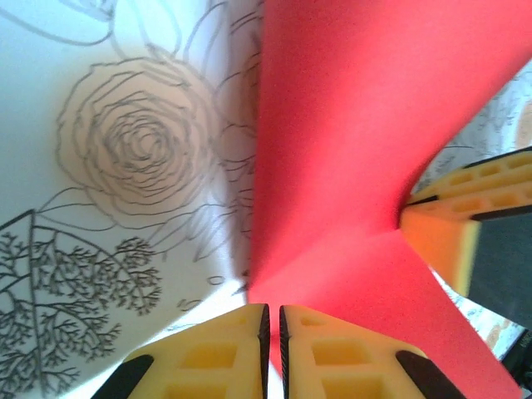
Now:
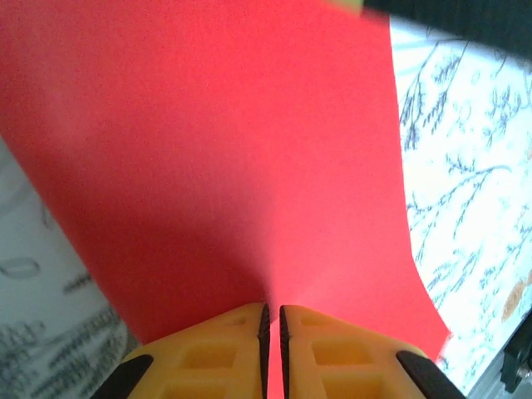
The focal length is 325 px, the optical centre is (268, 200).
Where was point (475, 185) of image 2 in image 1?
hidden
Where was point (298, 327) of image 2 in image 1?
on the gripper
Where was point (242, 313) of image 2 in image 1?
on the gripper
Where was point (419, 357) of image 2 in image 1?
on the gripper
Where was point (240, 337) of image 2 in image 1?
on the gripper
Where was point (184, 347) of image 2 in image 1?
on the gripper
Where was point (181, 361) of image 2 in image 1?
on the gripper
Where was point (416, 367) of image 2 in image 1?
on the gripper
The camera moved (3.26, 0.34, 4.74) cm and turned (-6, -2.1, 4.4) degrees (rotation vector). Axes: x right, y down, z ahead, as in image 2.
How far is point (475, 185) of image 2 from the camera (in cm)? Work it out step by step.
Same point in image 1: hidden, so can't triangulate
Depth by eye ≈ 15.7 cm
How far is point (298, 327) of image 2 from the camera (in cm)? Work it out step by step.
Same point in image 1: it moves with the camera, so can't triangulate
Depth by eye ≈ 7.4 cm
